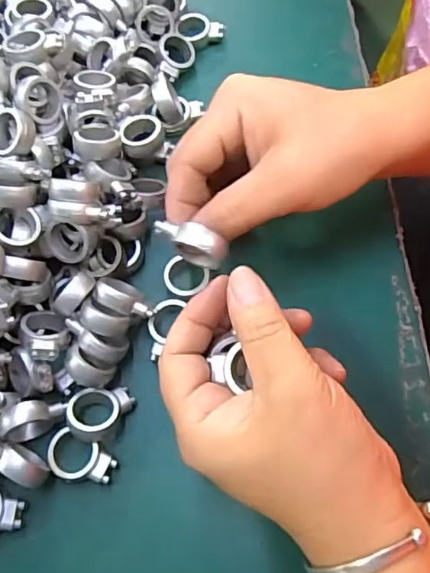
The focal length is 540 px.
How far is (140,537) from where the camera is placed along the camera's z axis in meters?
0.26

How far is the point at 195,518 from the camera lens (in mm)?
263

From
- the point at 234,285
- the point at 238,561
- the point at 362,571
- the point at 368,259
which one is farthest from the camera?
the point at 368,259

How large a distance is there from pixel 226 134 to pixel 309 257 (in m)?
0.10

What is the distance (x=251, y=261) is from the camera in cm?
29.7

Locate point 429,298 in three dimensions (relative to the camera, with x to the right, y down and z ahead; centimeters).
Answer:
(16.0, 0.9, 40.6)

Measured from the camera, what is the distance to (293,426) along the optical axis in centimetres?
19.3

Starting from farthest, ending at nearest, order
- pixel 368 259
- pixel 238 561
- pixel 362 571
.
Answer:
pixel 368 259, pixel 238 561, pixel 362 571

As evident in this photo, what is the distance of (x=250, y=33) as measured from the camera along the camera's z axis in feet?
1.24

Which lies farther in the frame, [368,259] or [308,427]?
[368,259]

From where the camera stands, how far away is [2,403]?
259 millimetres

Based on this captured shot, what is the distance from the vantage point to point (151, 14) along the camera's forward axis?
36.6 cm

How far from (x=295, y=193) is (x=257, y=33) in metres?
0.20

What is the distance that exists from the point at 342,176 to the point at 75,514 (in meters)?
0.20

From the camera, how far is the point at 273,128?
0.24 metres

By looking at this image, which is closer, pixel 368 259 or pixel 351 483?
pixel 351 483

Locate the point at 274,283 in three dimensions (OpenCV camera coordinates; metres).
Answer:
(0.033, -0.002, 0.295)

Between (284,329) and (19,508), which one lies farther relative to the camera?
(19,508)

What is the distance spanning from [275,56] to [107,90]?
126 millimetres

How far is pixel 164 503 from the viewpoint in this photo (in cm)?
26.5

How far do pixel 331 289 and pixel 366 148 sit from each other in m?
0.09

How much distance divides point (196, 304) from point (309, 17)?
26.3cm

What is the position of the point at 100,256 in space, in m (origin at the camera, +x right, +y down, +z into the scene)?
(-0.065, -0.017, 0.304)
